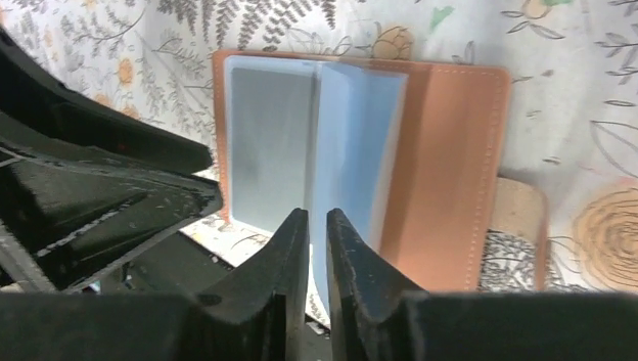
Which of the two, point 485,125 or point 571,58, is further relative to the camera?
point 485,125

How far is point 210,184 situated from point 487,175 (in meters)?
0.12

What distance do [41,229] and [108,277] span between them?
0.802 feet

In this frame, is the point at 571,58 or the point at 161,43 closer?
the point at 571,58

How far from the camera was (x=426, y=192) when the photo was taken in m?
0.19

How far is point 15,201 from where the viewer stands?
0.17 m

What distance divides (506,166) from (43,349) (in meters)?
0.17

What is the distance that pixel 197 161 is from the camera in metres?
0.24

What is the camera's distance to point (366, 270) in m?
0.09

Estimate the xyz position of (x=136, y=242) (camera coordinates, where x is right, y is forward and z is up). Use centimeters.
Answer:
(-8.2, 20.0, -2.8)

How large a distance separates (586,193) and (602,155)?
0.01 metres

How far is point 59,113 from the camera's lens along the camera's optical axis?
20.6cm

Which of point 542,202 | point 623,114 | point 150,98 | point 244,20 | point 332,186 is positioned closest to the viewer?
point 623,114

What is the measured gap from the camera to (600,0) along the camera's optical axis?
13.9 cm

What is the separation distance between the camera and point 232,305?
0.07 metres

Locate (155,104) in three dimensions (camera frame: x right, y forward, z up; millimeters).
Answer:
(-113, 305, 53)

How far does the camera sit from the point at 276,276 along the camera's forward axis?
3.59 inches

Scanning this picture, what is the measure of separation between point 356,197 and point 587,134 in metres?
0.09

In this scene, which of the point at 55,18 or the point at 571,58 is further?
the point at 55,18

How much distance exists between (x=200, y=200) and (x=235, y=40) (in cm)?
9.6

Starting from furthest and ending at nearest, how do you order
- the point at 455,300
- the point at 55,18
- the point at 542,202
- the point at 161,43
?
the point at 55,18, the point at 161,43, the point at 542,202, the point at 455,300

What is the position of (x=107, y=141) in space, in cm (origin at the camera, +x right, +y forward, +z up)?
(-10.5, 21.9, 1.9)

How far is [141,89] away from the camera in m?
0.31
